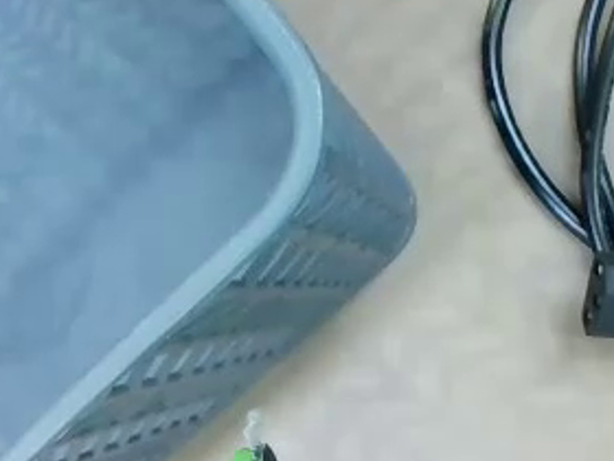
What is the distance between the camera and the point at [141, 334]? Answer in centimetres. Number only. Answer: 13.9
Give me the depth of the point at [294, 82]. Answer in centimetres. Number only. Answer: 13.0
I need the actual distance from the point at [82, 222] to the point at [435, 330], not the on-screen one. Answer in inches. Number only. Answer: 5.4
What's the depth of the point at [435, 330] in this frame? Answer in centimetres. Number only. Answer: 24.6
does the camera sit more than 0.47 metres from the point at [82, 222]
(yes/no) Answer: no
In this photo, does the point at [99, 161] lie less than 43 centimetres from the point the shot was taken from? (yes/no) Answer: yes
